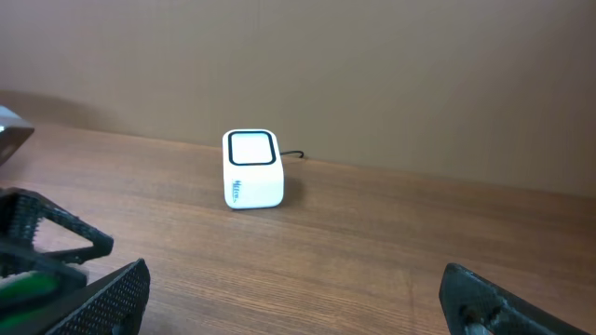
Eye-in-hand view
the surface at (551, 41) depth:
47.6 centimeters.
straight-line distance the surface at (383, 233) to the surface at (551, 41):
41.1 centimeters.
3D dist the surface at (282, 26) to the surface at (209, 299):
46.4 centimeters.
viewer distance to the surface at (124, 81):
66.3 centimeters.
sensor-to-surface at (209, 299) distance:
30.8 centimeters.
the surface at (525, 295) z distance from camera:
33.7 centimeters.
